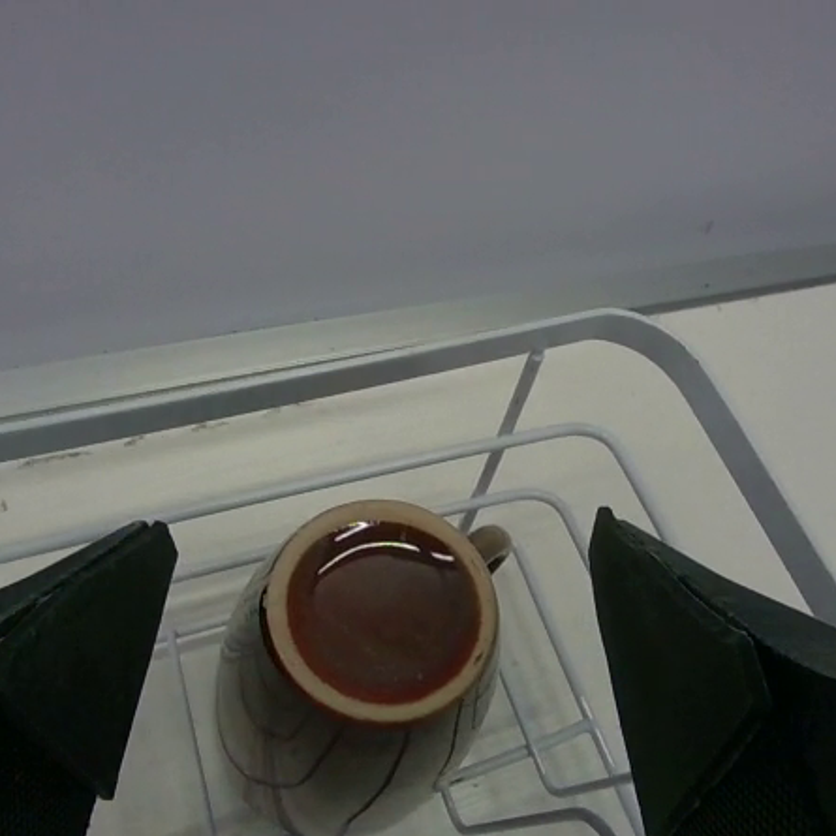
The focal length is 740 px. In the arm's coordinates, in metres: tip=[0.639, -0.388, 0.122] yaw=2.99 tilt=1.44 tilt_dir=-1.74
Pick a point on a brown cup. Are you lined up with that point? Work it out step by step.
Brown cup: pixel (376, 635)
Where the gripper would land if lowered straight down: (373, 577)
Error right in the picture ≈ -0.001 m
Error up in the picture ≈ -0.016 m
Picture right, in the arm's axes = (cos(yaw), sin(yaw)) = (cos(2.99), sin(2.99)) = (-0.989, 0.151)
Picture up, in the arm's axes = (-sin(yaw), cos(yaw)) = (-0.151, -0.989)
Move = error right × picture right + error up × picture up = -0.001 × (-0.989, 0.151) + (-0.016) × (-0.151, -0.989) = (0.003, 0.016) m
Target = tip + move = (0.639, -0.388) + (0.003, 0.016) = (0.642, -0.372) m
Length of the move = √(0.003² + 0.016²) = 0.016 m
Lined up (within 0.02 m)? 0.016 < 0.02, so yes
